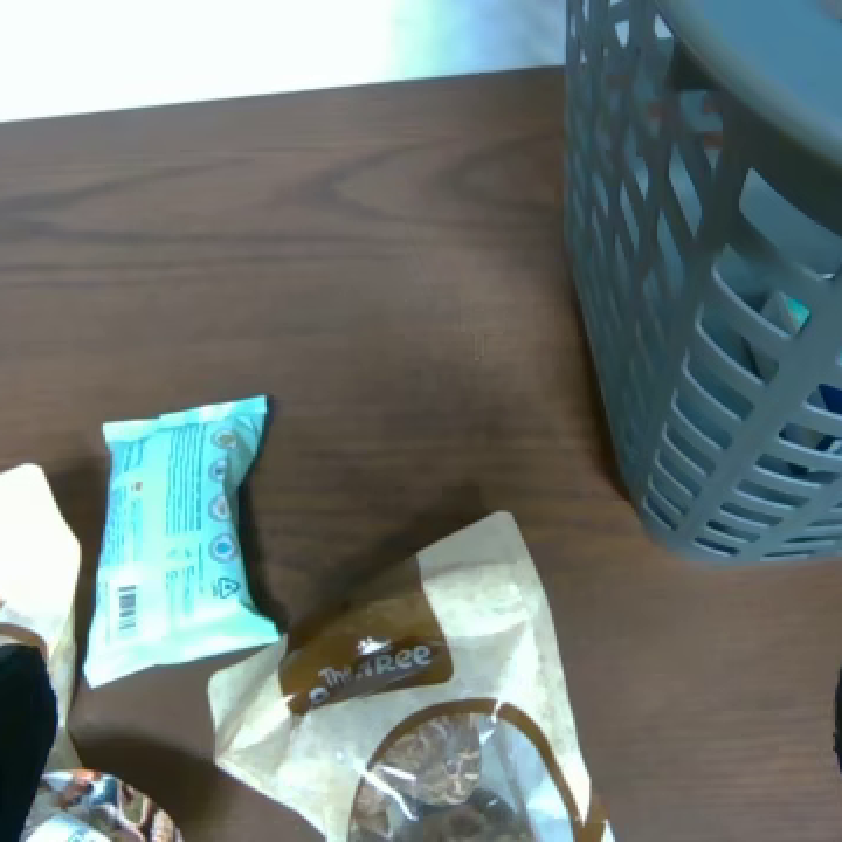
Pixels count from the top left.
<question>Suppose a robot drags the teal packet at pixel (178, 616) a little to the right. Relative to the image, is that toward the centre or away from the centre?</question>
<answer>toward the centre</answer>
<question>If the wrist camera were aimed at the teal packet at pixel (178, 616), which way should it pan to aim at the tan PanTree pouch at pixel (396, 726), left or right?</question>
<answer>right</answer>
